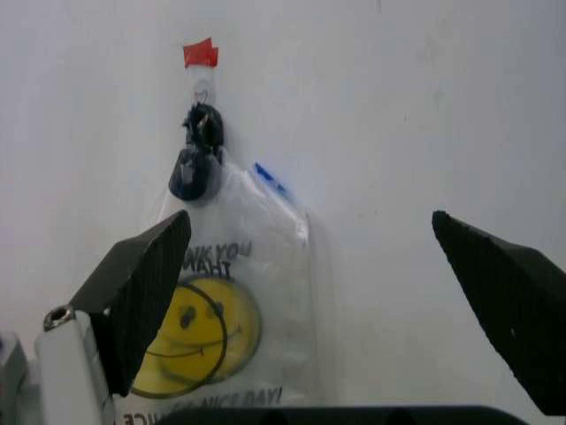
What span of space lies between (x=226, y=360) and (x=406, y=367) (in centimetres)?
24.8

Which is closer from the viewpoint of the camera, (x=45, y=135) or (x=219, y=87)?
(x=219, y=87)

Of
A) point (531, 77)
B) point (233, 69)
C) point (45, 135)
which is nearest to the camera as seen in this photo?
point (531, 77)

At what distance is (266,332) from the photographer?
0.41 metres

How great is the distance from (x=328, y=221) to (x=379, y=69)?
6.45 inches

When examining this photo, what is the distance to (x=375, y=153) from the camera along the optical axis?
1.243 feet

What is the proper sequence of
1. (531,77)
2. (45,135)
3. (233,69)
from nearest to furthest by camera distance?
(531,77) → (233,69) → (45,135)

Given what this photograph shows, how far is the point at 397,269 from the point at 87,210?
0.54 m

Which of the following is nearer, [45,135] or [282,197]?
[282,197]

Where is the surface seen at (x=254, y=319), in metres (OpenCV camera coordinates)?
(-0.038, 0.114, 0.411)

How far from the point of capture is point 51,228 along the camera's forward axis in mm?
552

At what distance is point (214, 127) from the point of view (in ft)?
1.37

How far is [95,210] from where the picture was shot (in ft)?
1.70

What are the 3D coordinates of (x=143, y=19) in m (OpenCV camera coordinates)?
(-0.223, -0.235, 0.462)

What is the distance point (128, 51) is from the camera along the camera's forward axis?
475 mm

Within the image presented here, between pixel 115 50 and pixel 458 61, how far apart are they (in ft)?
1.71

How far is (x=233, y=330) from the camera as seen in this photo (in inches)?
16.16

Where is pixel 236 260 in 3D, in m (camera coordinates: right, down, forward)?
(-0.064, 0.052, 0.413)

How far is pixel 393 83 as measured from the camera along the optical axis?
0.37 meters

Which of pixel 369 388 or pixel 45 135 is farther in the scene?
pixel 45 135

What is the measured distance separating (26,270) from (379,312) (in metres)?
0.68

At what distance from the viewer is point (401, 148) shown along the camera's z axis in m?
0.37

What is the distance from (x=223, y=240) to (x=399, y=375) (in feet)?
0.93
